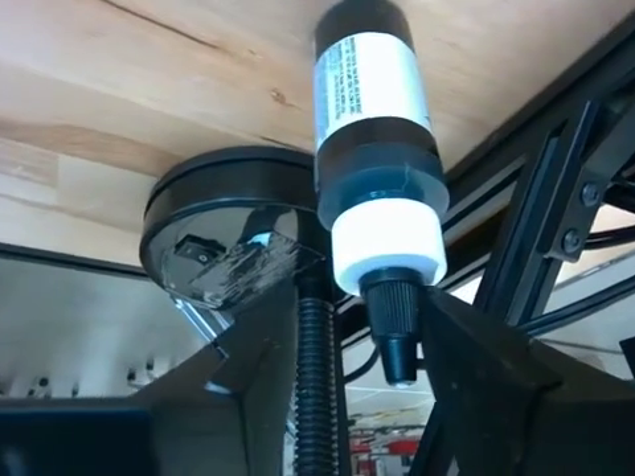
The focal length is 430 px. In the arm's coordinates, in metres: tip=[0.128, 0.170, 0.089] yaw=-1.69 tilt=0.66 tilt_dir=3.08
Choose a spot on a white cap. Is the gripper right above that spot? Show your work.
White cap: pixel (385, 232)
Where the gripper would land: (345, 56)
Offset right in the picture ≈ 0.003 m
Offset up in the picture ≈ 0.015 m (measured in the arm's xy plane; from this camera angle, the point appears below the landing spot)
Picture right, in the arm's axes = (cos(yaw), sin(yaw)) = (cos(-1.69), sin(-1.69)) = (-0.119, -0.993)
Picture up, in the arm's axes = (-sin(yaw), cos(yaw)) = (0.993, -0.119)
Move = offset right · picture right + offset up · picture up = 0.003 · (-0.119, -0.993) + 0.015 · (0.993, -0.119) = (0.015, -0.005) m
Goal = tip + move = (0.128, 0.170) + (0.015, -0.005) = (0.143, 0.165) m
Distance to move = √(0.015² + (-0.005)²) = 0.016 m
Lined up (within 0.02 m)? 0.016 < 0.02, so yes
